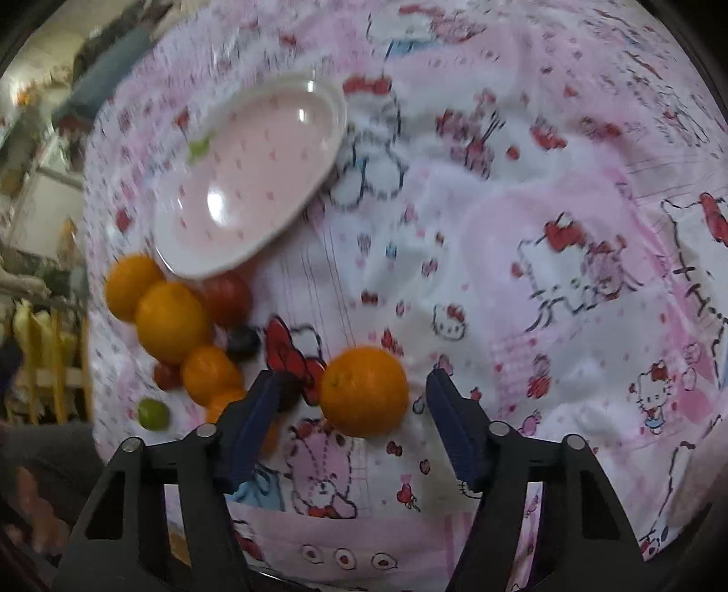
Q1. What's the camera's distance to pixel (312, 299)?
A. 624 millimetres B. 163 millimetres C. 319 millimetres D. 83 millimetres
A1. B.

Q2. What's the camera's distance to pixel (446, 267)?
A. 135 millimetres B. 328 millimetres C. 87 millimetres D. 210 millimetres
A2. A.

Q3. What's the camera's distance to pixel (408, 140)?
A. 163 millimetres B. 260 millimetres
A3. A.

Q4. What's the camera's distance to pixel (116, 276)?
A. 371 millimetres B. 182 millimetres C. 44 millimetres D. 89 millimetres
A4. B.

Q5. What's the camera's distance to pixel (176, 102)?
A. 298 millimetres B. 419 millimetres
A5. A.

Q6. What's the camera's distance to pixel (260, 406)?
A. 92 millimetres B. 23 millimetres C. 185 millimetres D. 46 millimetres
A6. A.

